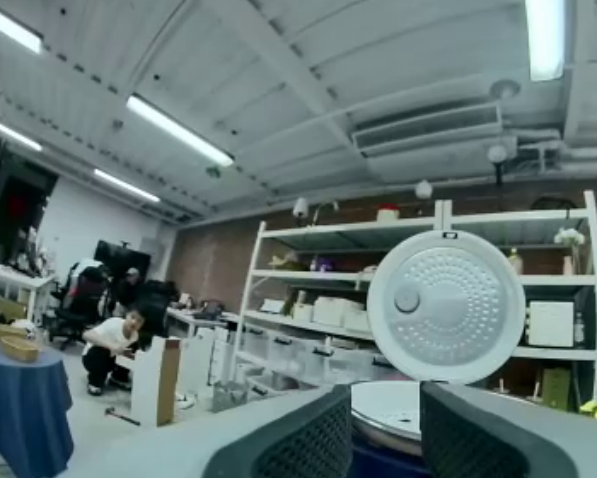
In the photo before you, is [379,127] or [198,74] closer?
[379,127]

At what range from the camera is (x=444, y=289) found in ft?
1.236

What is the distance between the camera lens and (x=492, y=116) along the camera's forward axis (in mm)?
1446

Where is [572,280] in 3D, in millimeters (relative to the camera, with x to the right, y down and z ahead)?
(1439, 211, 866)

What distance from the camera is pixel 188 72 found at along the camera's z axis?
7.310 ft

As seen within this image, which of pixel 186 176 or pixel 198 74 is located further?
pixel 186 176

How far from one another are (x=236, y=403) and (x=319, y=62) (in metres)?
2.815

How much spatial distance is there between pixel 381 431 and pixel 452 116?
83.04 inches

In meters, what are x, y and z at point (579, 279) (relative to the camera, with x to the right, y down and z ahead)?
(1.468, 0.199, 0.838)

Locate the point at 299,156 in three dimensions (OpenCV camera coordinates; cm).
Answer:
(-1.6, -99.5, 312.7)

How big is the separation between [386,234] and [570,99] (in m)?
1.745

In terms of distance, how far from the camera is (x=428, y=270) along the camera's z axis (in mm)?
402

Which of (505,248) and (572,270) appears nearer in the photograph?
(572,270)

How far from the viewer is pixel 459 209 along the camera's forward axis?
204.1 cm

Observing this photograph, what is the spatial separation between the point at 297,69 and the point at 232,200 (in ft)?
10.833

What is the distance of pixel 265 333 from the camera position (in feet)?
7.384

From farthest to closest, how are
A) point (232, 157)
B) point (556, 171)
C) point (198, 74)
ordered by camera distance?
point (232, 157)
point (198, 74)
point (556, 171)

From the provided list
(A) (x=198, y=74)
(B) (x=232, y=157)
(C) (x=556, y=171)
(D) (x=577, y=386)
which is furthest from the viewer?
(B) (x=232, y=157)

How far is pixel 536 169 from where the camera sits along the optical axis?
1.561 meters

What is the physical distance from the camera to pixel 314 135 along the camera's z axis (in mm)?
2686

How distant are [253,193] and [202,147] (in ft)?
5.901

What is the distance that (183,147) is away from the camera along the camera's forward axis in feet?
11.473

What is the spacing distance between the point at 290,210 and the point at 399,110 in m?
2.038
